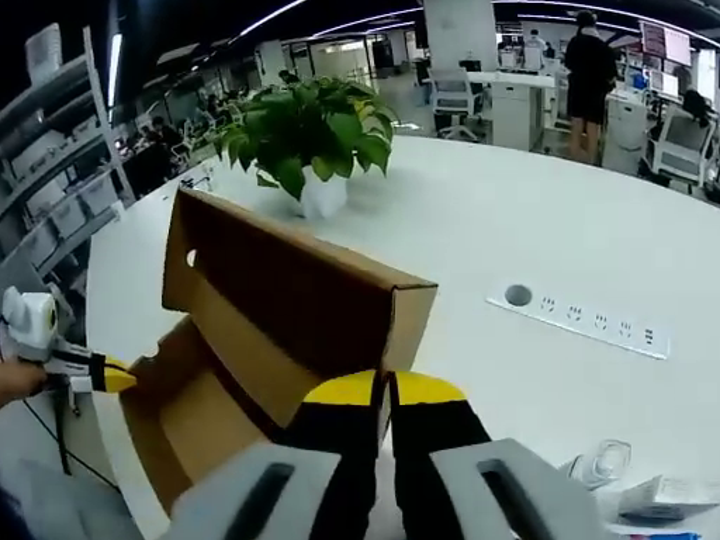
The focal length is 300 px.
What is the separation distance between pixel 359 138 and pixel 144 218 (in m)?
1.009

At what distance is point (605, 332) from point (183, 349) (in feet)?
1.817

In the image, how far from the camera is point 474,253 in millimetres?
454

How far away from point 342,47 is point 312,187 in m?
6.133

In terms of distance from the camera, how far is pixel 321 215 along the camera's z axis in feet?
2.097

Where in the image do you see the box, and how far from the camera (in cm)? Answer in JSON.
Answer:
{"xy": [200, 416], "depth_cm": 31.3}

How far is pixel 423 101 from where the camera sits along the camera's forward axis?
382.4 centimetres

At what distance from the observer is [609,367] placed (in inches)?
9.68

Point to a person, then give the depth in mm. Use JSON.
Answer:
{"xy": [587, 58], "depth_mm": 1310}

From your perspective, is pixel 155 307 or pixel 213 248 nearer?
pixel 213 248

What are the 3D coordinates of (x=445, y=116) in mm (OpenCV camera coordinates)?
(962, -1762, 2971)

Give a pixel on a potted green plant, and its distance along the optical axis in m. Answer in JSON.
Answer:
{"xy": [305, 135], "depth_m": 0.493}

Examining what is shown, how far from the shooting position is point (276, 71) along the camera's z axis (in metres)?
5.244

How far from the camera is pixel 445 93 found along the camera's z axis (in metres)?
2.648

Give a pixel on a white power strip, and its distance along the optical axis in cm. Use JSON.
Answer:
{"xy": [580, 318], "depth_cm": 31.1}

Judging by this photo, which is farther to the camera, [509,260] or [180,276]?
[509,260]

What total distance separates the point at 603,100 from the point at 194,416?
2.865 meters

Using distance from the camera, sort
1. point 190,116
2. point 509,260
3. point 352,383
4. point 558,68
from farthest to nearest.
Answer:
point 190,116, point 558,68, point 509,260, point 352,383

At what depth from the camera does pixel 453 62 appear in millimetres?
4090

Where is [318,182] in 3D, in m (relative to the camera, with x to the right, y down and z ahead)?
(-0.087, -0.179, 0.586)

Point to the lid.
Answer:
(298, 283)

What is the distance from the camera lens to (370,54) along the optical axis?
15.737 feet
